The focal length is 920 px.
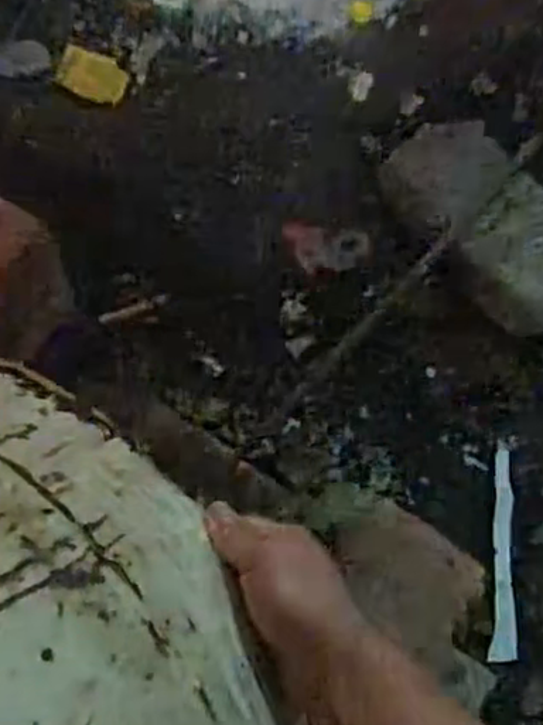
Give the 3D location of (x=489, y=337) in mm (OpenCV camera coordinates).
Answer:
(210, -23, 881)

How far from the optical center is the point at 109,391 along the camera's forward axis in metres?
0.85

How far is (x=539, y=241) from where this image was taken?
87.0 centimetres

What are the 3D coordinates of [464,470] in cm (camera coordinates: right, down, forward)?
(18.2, 10.2, 85.6)

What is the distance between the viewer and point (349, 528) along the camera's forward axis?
64.3 cm

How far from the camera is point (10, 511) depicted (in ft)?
1.38

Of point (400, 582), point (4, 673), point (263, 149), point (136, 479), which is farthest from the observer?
point (263, 149)

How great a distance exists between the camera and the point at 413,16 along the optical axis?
0.99 metres

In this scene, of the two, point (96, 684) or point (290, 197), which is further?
point (290, 197)

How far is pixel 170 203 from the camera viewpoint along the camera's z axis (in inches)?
36.76

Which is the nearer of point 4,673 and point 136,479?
point 4,673

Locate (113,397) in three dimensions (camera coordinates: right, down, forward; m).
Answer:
(-0.142, 0.032, 0.845)

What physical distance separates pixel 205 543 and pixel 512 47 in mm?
677

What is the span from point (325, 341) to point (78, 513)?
45.7 cm

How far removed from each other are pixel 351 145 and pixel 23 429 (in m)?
0.55

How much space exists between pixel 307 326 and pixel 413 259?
0.12m

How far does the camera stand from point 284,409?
852 millimetres

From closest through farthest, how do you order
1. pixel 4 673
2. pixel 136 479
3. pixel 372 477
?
pixel 4 673
pixel 136 479
pixel 372 477

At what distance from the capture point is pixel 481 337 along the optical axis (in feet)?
2.89

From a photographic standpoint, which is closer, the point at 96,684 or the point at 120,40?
the point at 96,684

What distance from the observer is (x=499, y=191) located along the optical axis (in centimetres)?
86.8

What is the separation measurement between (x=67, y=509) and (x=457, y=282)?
1.733 ft

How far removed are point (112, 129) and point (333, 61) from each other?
239 mm
